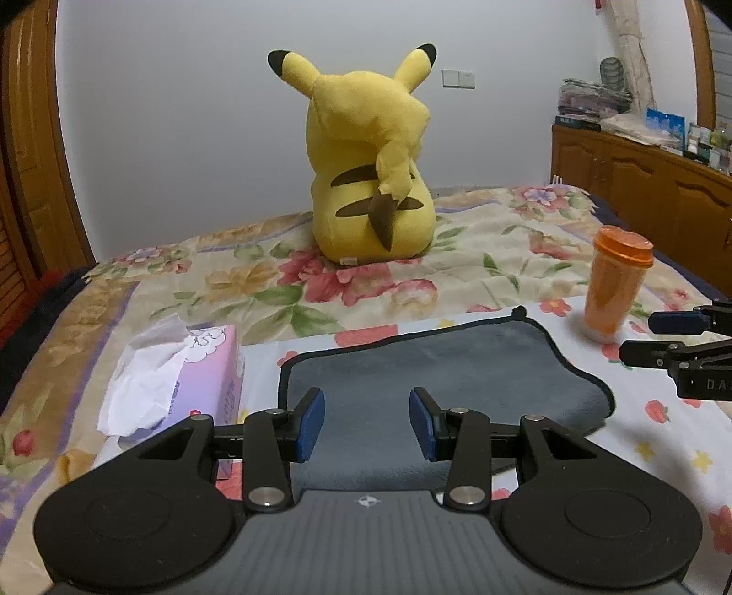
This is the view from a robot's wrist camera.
A straight line from the yellow plush located at (371, 170) to the bed located at (481, 238) would be 0.281 m long.
By my estimate, pixel (192, 202) is 1.379 m from the camera.
Between pixel (187, 336) and the tissue box located at (201, 375), the greater distance from the camera belongs to pixel (187, 336).
Measured in 3D, the distance from the orange cup located at (613, 284) to the tissue box located at (201, 375) is 0.438 m.
Seen from the camera, of the grey towel located at (412, 366) and the bed located at (481, 238) the further one is the bed.
The orange cup located at (613, 284) has a depth from the camera of 0.317 m.
Seen from the camera, pixel (627, 114) lies at a depth of 1.073 m.
